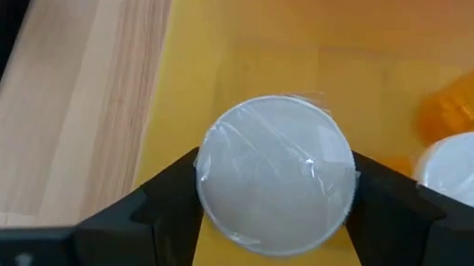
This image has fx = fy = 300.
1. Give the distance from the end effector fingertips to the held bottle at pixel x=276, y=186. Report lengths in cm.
2.6 cm.
